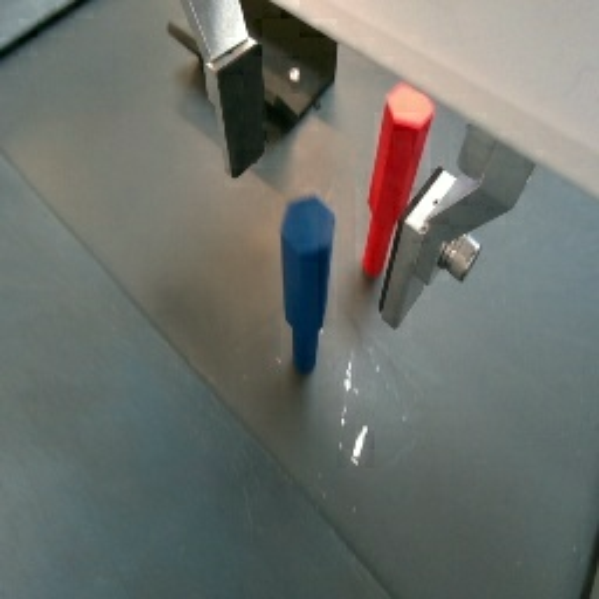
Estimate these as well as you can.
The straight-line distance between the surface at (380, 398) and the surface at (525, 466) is 8.4 cm.
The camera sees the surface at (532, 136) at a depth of 6.1 cm.
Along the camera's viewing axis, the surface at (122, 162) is 29.9 cm out.
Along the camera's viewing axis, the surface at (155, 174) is 29.3 cm out.
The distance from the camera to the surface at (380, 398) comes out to 22.0 cm.
